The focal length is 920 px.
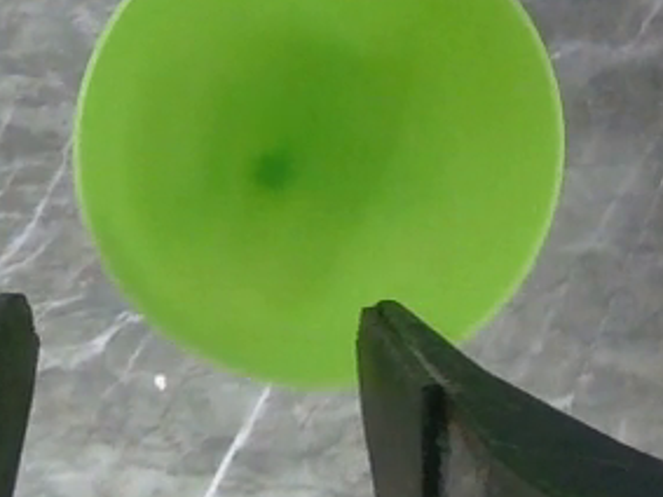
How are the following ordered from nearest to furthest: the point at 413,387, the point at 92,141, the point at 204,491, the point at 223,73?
the point at 413,387 → the point at 92,141 → the point at 223,73 → the point at 204,491

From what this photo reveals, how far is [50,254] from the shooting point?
1.015ft

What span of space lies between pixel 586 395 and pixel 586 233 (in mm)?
57

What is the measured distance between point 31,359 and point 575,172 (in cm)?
23.2

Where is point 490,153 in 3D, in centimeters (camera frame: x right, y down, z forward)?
(2.8, -1.7, 16.9)

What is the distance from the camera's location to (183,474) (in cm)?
31.9

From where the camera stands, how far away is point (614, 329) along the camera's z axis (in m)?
0.336

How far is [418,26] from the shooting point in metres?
0.168

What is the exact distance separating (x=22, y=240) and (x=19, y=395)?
18.5 cm

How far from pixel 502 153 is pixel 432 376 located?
0.230ft

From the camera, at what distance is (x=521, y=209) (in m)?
0.163

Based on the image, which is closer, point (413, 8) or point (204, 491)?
point (413, 8)

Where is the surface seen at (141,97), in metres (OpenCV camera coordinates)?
(-0.034, -0.027, 0.161)

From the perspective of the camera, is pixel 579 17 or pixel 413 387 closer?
pixel 413 387

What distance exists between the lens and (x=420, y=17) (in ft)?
0.548

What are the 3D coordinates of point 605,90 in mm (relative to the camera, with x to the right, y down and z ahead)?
(95, -56, 332)

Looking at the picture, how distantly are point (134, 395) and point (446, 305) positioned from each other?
0.578 feet

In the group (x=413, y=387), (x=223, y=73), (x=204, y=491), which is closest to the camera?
(x=413, y=387)

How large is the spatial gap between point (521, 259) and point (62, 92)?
20.0 centimetres

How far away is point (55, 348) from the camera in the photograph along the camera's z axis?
0.311m

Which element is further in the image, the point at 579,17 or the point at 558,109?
the point at 579,17

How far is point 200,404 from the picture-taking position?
319 millimetres

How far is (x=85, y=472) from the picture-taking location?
31.4 centimetres
